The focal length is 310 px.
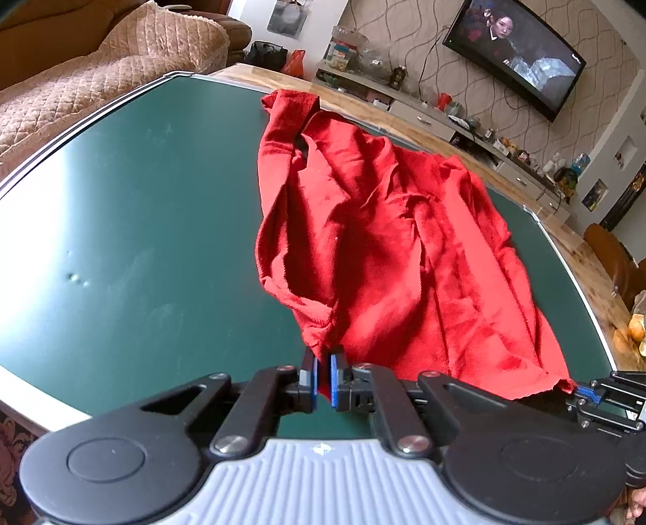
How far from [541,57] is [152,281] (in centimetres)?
267.8

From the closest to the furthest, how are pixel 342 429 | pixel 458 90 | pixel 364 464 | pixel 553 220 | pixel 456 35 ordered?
1. pixel 364 464
2. pixel 342 429
3. pixel 553 220
4. pixel 456 35
5. pixel 458 90

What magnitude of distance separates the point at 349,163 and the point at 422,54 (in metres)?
2.13

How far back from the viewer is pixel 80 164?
202mm

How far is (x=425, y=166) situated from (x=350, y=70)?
176.1 cm

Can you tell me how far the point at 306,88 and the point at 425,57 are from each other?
1.79 m

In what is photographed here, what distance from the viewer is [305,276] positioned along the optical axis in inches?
8.11

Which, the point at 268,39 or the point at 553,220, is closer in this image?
the point at 553,220

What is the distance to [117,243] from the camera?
169 millimetres

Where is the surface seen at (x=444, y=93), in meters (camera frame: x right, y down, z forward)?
(0.918, -1.292, 1.982)

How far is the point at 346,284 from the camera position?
227 millimetres

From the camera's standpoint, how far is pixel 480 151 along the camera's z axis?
2.02m

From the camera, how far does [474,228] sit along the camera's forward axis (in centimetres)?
35.6

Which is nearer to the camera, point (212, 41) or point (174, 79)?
point (174, 79)

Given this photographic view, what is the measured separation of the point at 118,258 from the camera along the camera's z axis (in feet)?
0.53

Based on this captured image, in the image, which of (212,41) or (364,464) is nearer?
(364,464)

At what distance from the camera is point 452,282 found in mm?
277

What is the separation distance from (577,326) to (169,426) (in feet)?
1.79

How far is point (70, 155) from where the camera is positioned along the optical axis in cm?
20.5

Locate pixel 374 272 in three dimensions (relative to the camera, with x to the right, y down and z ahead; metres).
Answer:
(0.041, 0.008, 0.250)

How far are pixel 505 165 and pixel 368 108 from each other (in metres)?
1.85

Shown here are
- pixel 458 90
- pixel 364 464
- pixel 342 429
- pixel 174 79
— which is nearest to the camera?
pixel 364 464

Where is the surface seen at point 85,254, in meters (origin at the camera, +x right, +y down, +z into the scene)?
(-0.149, -0.007, 0.153)
